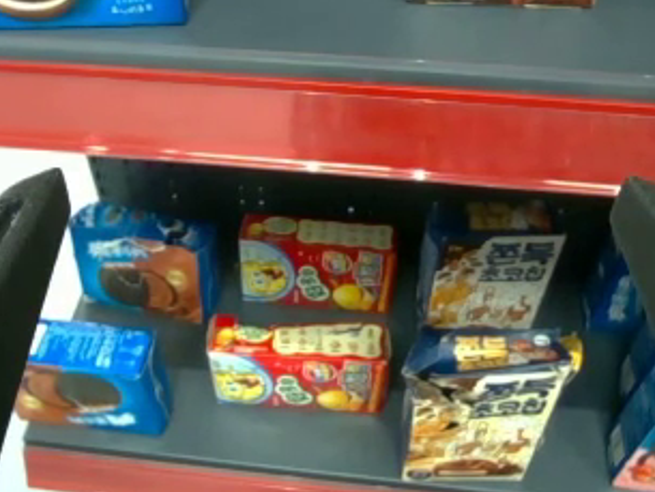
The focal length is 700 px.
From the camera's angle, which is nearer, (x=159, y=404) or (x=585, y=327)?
(x=159, y=404)

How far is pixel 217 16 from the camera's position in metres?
0.33

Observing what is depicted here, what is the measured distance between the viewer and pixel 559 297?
746 mm

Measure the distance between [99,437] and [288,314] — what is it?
0.717 ft

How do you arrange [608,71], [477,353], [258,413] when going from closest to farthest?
[608,71] < [477,353] < [258,413]

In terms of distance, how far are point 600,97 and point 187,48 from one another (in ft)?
0.60

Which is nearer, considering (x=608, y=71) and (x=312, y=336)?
(x=608, y=71)

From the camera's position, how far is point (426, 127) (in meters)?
0.32

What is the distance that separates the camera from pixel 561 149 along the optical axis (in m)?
0.32

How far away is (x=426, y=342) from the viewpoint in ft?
1.73

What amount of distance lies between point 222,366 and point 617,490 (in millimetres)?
359

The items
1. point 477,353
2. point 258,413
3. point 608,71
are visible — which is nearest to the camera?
point 608,71

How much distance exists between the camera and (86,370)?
0.57m

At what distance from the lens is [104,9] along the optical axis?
31.8 centimetres

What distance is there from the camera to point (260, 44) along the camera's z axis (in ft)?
1.04

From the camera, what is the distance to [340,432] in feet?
2.08

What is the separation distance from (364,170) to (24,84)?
0.540 ft

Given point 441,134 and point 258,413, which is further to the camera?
point 258,413

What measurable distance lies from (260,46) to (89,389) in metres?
0.39

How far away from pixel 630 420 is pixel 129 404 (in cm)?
42.6

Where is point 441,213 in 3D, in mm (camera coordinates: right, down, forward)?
(101, -30, 628)

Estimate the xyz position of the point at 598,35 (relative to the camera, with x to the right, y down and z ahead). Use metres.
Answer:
(0.126, -0.098, 0.328)

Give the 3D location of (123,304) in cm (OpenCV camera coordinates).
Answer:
(-21.2, 6.0, 71.0)
